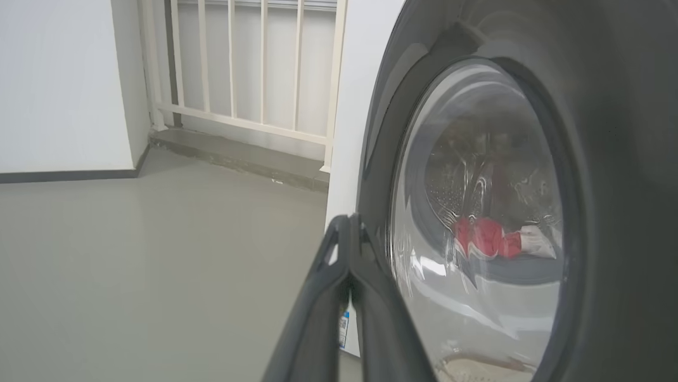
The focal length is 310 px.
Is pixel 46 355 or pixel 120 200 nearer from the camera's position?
pixel 46 355

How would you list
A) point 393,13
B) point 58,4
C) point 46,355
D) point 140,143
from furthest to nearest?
point 140,143 > point 58,4 > point 46,355 > point 393,13

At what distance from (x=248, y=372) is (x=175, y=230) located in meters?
0.579

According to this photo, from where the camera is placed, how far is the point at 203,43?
50.49 inches

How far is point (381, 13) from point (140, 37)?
1374 mm

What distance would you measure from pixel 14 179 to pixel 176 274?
1.003 m

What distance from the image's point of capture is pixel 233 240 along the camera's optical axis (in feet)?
3.274

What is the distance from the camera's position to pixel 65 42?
3.561ft

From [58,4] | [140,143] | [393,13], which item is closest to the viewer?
[393,13]

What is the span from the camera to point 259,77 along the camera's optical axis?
1.259m

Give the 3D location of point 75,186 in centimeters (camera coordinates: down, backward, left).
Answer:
(-1.9, -127.9, 109.9)

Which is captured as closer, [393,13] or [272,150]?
[393,13]

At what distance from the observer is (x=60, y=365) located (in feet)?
1.959

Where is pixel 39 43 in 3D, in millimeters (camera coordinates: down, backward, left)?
(-539, -1067, 1099)

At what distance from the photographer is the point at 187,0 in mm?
1235

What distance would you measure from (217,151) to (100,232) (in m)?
0.563

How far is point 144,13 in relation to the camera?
127.7cm

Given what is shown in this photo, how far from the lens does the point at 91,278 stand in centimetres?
81.5

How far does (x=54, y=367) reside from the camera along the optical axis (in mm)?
594

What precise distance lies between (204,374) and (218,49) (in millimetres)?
1187

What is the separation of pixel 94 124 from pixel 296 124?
2.663 feet

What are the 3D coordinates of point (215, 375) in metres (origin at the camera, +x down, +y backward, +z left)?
(0.370, -0.631, 0.246)

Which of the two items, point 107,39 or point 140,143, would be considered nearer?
point 107,39
